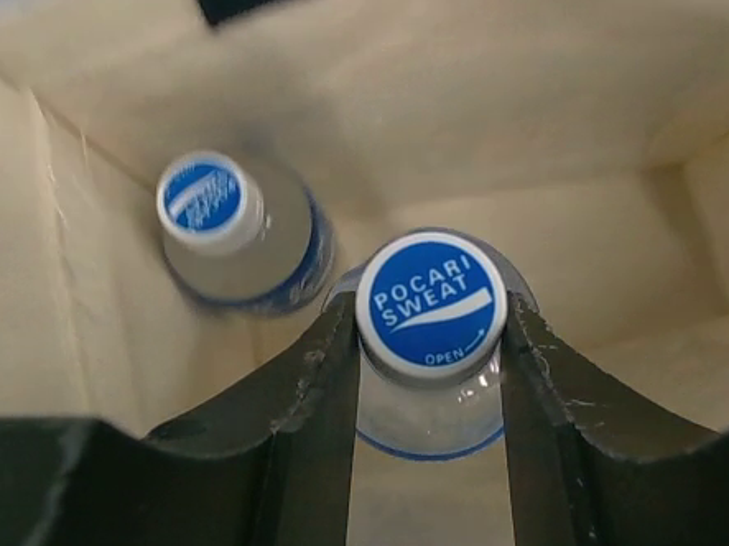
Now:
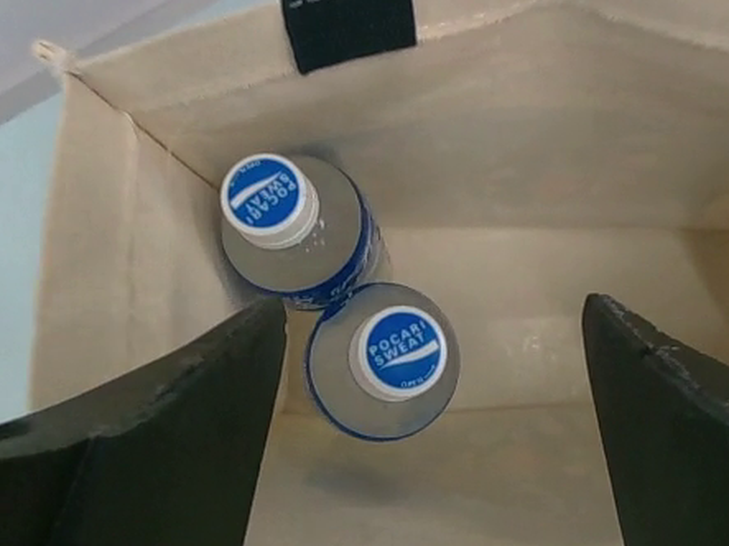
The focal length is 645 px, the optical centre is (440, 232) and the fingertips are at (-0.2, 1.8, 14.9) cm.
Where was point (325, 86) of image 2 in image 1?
[240, 47]
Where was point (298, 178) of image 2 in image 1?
[237, 176]
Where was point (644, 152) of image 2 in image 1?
[582, 92]
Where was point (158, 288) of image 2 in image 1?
[100, 299]
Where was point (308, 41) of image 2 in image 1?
[215, 1]
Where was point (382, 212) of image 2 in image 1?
[332, 201]
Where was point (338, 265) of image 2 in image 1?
[291, 266]
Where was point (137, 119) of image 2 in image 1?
[40, 95]
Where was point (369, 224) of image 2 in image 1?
[319, 217]
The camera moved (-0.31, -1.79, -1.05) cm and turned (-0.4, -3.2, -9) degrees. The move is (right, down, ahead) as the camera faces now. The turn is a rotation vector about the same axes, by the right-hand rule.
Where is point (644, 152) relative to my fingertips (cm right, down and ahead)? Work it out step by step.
Match in image 1: (582, 92)
Lens distortion: small
Corrected for the turn = (582, 92) rotated by (0.4, 3.2, 9) degrees = (641, 112)
Disparity in y = 112 − 152 = -40 px
Pixels from centre = 112 − 232 = -120 px
Depth = (focal length × move down − pixels from centre × move ahead) / disparity = (645 × (-1.79) − (-120) × (-1.05)) / (-40) = (-1154.55 − 126) / (-40) = -1280.55 / (-40) = 32.0 cm
Right of the camera = (x − centre x) × depth / focal length = (644 − 440) × 32.0 / 645 = 10.1 cm
Down from the camera = (y − centre y) × depth / focal length = (152 − 232) × 32.0 / 645 = -4.0 cm
From the fingertips = (right, down, depth) − fingertips = (10.1, -4.0, 32.0) − (-0.2, 1.8, 14.9) = (10.3, -5.8, 17.1) cm
Is that point where the fingertips would close? no
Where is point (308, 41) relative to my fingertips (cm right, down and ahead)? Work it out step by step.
Match in image 1: (215, 1)
Lens distortion: small
Corrected for the turn = (215, 1) rotated by (0.4, 3.2, 9) degrees = (292, -29)
Disparity in y = -29 − 41 = -70 px
Pixels from centre = -29 − 232 = -261 px
Depth = (focal length × move down − pixels from centre × move ahead) / disparity = (645 × (-1.79) − (-261) × (-1.05)) / (-70) = (-1154.55 − 274.05) / (-70) = -1428.6 / (-70) = 20.4 cm
Right of the camera = (x − centre x) × depth / focal length = (308 − 440) × 20.4 / 645 = -4.2 cm
Down from the camera = (y − centre y) × depth / focal length = (41 − 232) × 20.4 / 645 = -6.0 cm
From the fingertips = (right, down, depth) − fingertips = (-4.2, -6.0, 20.4) − (-0.2, 1.8, 14.9) = (-4.0, -7.8, 5.5) cm
Is that point where the fingertips would close? no
